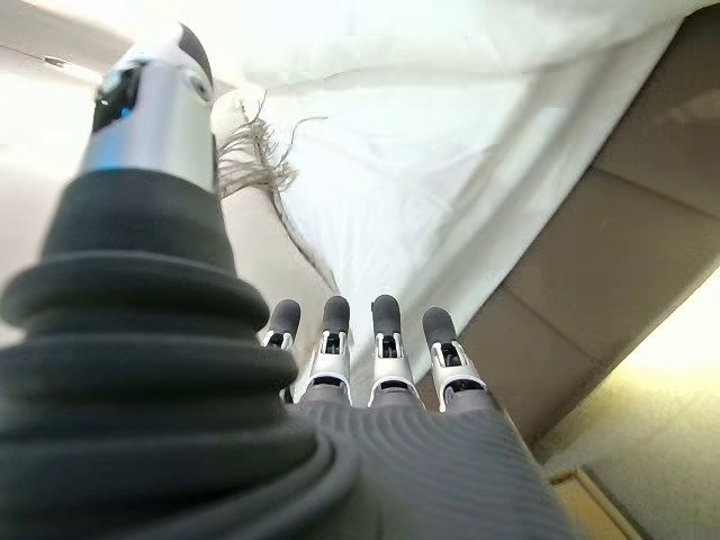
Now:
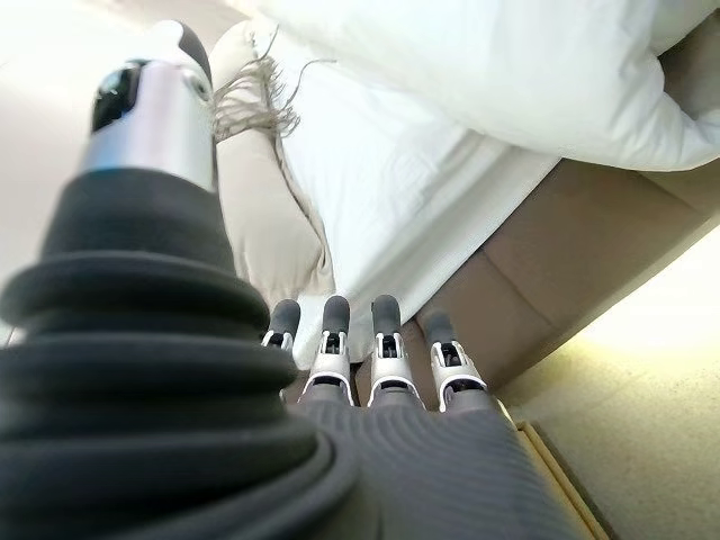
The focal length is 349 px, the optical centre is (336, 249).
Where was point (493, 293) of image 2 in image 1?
[524, 329]
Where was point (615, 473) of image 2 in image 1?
[685, 514]
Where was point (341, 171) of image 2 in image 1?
[347, 218]
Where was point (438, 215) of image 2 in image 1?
[454, 253]
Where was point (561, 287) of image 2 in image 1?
[597, 317]
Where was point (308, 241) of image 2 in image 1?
[320, 292]
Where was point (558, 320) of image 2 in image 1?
[600, 352]
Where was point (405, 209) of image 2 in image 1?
[420, 250]
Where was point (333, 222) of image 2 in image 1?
[344, 269]
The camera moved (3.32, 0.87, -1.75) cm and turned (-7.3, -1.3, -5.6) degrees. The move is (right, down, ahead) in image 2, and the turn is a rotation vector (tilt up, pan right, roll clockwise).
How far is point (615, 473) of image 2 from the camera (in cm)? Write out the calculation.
In image 1: (685, 514)
Lens distortion: too large to triangulate
Depth ≈ 51.0 cm
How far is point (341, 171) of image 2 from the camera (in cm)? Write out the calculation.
In image 1: (347, 218)
Lens distortion: small
Corrected for the turn = (347, 218) rotated by (7.3, 1.3, 5.6) degrees = (360, 174)
Shift in x = 360 − 341 = 19 px
Pixels from centre = 360 − 336 = 24 px
Depth = (focal length × move right − pixels from centre × move ahead) ÷ shift = (349 × 3.32 − 24 × (-1.75)) ÷ 19 = (1158.68 − (-42)) ÷ 19 = 1200.68 ÷ 19 = 63.2 cm
